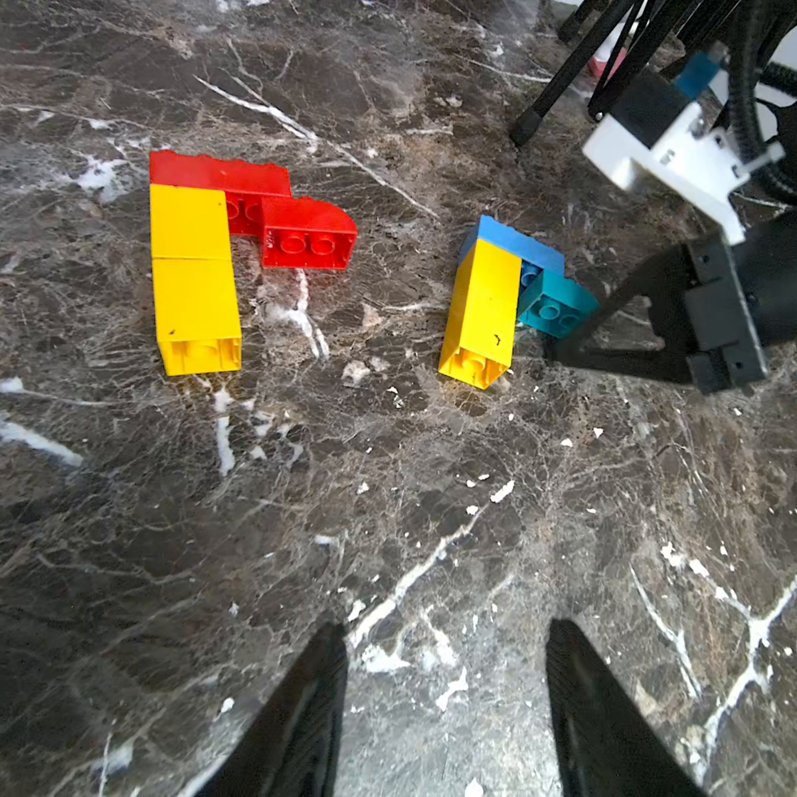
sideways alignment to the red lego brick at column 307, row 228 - left by 6.8 centimetres
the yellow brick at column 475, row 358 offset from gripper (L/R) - right by 2.0 centimetres
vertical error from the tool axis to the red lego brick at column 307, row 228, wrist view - up by 5.2 centimetres
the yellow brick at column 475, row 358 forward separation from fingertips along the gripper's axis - 16.5 centimetres
